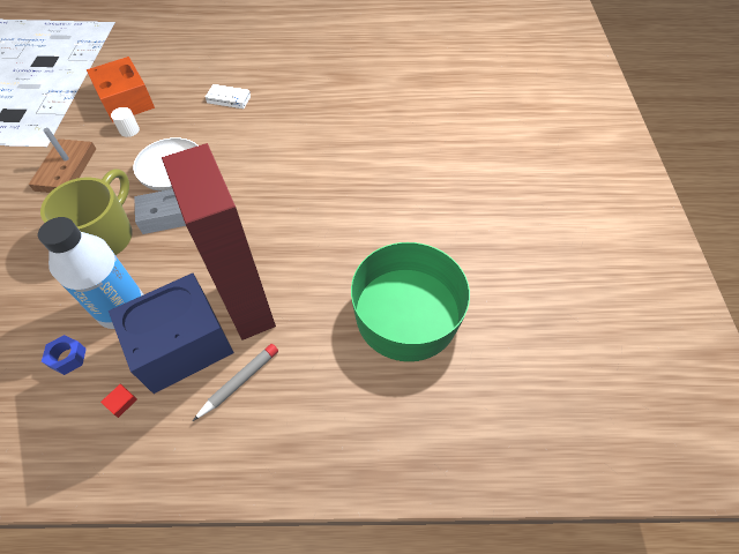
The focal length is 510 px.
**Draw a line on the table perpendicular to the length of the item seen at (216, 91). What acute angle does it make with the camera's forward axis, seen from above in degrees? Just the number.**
13

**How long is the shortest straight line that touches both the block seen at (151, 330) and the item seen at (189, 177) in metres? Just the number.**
0.012

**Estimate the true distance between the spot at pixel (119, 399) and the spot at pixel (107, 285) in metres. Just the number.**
0.110

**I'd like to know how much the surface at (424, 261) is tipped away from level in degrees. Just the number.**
85

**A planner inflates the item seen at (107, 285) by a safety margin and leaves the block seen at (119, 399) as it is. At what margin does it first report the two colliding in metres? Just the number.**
0.069

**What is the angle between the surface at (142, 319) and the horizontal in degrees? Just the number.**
0

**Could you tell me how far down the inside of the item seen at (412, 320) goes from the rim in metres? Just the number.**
0.047

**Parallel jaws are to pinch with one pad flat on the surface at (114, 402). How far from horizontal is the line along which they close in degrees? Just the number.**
89

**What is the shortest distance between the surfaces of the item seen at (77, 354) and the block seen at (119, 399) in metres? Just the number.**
0.053

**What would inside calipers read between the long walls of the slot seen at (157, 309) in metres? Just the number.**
0.036

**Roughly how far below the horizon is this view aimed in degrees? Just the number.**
57

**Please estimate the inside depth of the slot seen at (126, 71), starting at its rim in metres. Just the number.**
0.013

